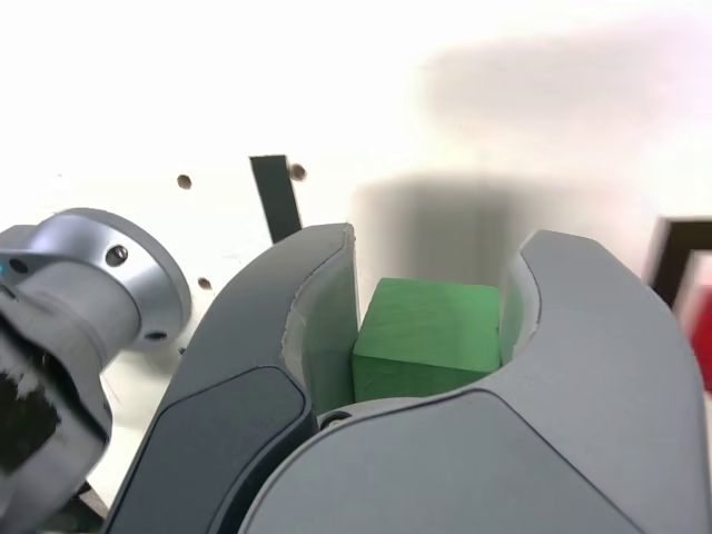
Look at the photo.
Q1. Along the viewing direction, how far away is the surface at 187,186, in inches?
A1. 9.1 in

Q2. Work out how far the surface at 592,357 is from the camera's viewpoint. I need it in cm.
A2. 6.6 cm

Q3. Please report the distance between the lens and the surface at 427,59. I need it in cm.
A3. 17.7 cm

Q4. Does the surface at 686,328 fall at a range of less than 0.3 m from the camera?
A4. yes

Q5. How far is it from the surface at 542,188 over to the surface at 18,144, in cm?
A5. 27.6 cm

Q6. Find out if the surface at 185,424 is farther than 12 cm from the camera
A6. no

